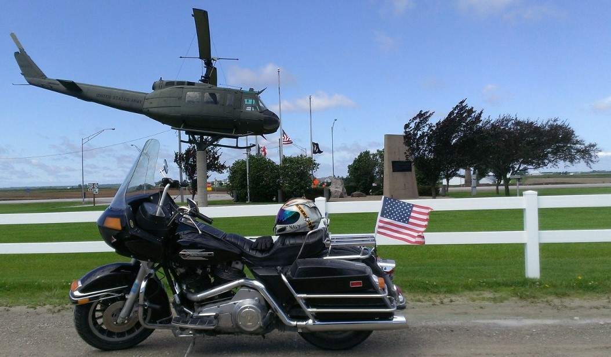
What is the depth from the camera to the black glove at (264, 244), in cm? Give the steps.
Edges: (252, 244), (273, 244)
True span across the line of sight ≈ 19.0 cm
Span in pixels = 273 − 252 = 21 px
Focal length ≈ 550 px
Depth = focal length × true span / span in pixels = 550 × 19.0 / 21 = 497.6 cm
